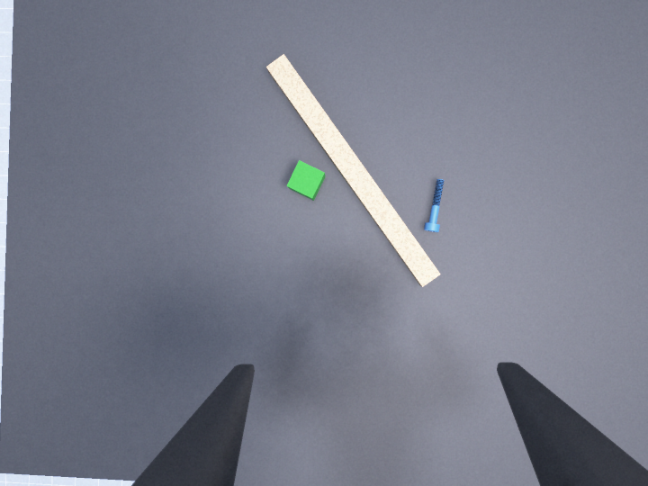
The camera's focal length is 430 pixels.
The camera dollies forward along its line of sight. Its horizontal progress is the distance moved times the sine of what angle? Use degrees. 2
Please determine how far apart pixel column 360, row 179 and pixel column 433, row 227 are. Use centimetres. 5.5
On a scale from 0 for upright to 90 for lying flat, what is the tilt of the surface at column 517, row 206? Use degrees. 90
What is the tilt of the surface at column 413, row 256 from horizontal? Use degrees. 0
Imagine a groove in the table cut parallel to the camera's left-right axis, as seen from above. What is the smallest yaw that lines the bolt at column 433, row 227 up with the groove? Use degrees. 80
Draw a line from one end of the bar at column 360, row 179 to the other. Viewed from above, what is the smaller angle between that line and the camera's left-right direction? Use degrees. 55
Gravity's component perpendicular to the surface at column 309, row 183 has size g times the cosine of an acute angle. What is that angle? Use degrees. 0
